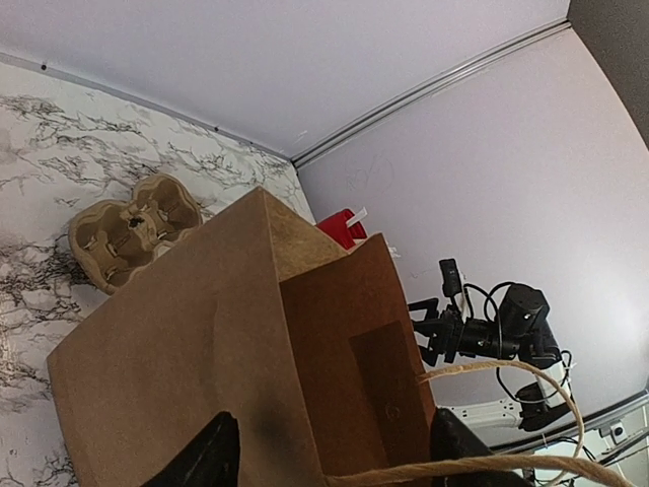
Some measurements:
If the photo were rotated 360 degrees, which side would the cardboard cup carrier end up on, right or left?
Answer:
left
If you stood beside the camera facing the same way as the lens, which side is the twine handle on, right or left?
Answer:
right
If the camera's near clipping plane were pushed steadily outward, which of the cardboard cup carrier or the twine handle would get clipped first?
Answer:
the twine handle
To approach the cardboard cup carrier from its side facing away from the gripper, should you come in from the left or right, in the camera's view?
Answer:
left
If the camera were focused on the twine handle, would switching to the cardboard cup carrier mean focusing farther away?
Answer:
yes
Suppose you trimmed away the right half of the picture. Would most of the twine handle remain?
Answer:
no
